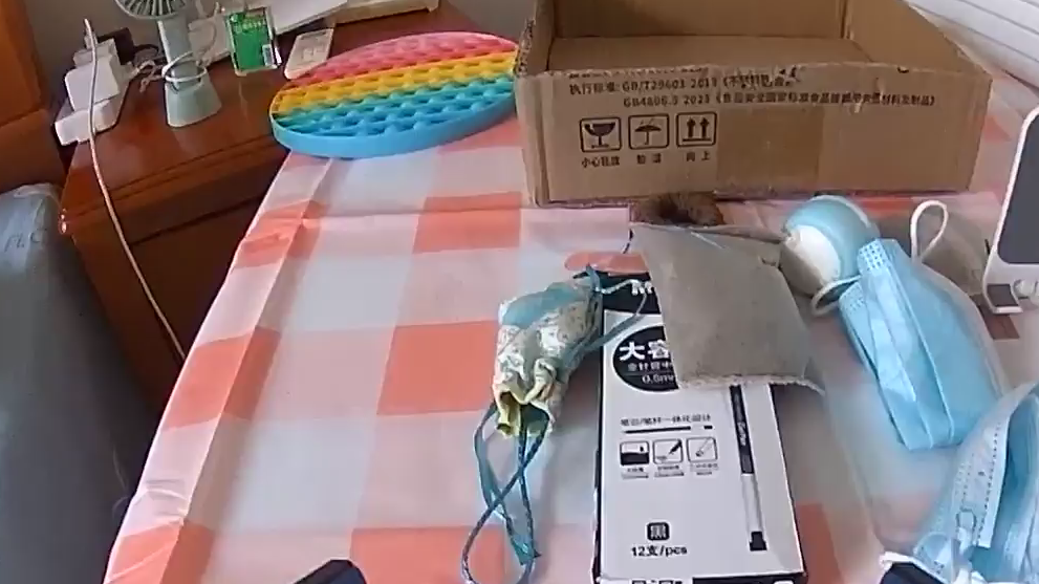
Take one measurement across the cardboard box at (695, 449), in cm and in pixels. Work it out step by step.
Real size ≈ 6.2 cm
Edges: (599, 449), (781, 449)
Size in pixels = 781 - 599 = 182 px
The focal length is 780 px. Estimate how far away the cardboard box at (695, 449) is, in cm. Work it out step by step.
Distance from the camera = focal length × real size / size in pixels = 780 × 6.2 / 182 = 26.6 cm
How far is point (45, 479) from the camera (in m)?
0.435
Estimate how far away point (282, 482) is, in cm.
28.1
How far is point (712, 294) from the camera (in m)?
0.299
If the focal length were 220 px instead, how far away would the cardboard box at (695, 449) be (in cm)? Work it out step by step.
Distance from the camera = focal length × real size / size in pixels = 220 × 6.2 / 182 = 7.5 cm
